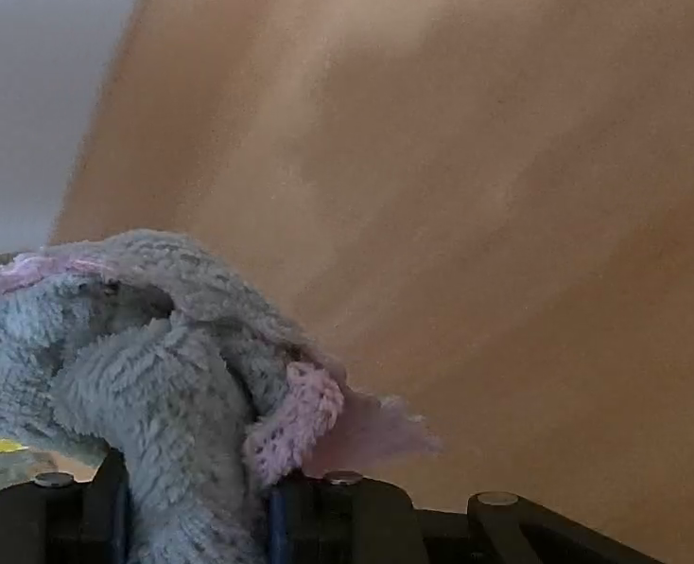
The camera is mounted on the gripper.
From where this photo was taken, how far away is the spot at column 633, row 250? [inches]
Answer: Approx. 6.8 inches.
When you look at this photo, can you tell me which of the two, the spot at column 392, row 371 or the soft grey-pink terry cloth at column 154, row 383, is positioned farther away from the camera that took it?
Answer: The spot at column 392, row 371.
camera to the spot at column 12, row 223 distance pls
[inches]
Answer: Approx. 19.4 inches.
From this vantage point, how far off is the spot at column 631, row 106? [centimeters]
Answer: Approx. 16.7 centimeters.
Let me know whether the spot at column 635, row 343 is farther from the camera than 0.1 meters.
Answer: Yes.
